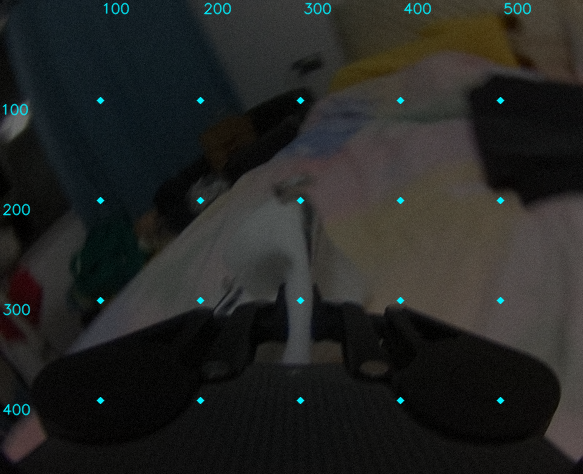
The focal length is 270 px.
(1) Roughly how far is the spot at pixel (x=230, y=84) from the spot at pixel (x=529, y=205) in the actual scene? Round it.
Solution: 2.15 metres
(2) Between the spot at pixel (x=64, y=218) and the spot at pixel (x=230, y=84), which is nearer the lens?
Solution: the spot at pixel (x=64, y=218)
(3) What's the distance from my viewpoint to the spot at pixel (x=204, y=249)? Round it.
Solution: 0.48 metres
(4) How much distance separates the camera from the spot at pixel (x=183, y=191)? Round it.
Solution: 1.28 metres
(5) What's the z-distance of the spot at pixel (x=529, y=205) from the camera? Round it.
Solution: 0.25 metres
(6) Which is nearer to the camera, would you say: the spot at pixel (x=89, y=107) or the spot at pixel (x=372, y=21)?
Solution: the spot at pixel (x=372, y=21)
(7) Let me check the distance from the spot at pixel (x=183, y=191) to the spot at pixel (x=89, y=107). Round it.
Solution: 0.89 metres
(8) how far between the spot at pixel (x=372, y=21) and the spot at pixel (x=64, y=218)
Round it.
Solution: 1.92 metres
